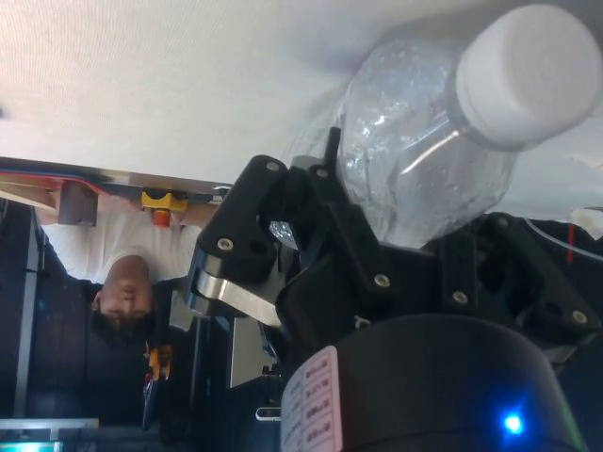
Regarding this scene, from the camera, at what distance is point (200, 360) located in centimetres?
449.9

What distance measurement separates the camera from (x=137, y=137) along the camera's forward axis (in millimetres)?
435

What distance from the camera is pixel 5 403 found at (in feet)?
13.156

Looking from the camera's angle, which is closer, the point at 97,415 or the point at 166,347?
the point at 166,347

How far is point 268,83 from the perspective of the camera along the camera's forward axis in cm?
26.9

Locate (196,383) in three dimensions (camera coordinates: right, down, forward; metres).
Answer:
(-0.840, 1.161, 4.524)

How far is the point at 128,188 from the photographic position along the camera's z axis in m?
1.504

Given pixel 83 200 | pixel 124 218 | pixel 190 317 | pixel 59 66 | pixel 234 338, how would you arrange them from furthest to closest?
pixel 190 317 → pixel 124 218 → pixel 234 338 → pixel 83 200 → pixel 59 66

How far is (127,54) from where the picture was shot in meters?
0.245

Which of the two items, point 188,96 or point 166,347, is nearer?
point 188,96

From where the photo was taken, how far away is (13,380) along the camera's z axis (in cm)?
402.6

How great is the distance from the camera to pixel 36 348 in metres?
4.065

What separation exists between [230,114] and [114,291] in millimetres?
1633

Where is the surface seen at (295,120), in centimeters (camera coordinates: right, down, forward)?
(-0.5, -6.9, 33.7)

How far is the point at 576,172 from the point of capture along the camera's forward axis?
0.435 metres

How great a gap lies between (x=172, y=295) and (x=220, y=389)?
1.230 meters

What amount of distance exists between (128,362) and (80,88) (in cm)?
433.0

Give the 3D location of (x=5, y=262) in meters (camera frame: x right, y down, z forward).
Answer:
(-1.989, 0.174, 3.860)

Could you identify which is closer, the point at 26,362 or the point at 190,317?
the point at 190,317

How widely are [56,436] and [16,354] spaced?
700mm

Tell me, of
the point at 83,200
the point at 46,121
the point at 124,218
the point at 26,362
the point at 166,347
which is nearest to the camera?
the point at 46,121

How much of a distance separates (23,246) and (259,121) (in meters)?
4.012

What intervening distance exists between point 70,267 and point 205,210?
18.77 inches
